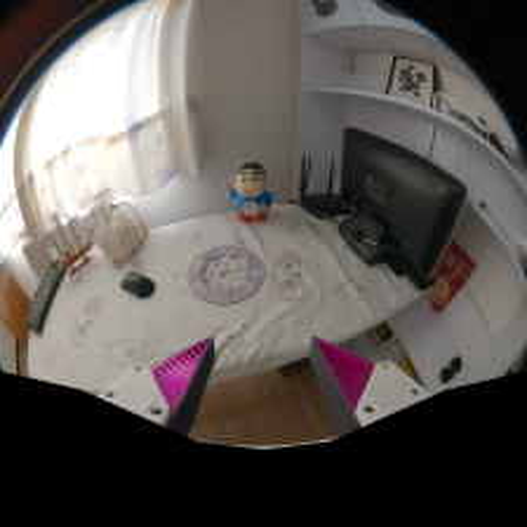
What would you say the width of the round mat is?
Approximately 8.9 inches.
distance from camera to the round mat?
Approximately 22.6 inches.
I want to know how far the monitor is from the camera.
Approximately 18.6 inches.
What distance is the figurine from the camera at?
Approximately 25.4 inches.
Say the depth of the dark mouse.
Approximately 19.5 inches.
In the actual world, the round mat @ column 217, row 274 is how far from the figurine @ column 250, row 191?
Approximately 11.3 inches.
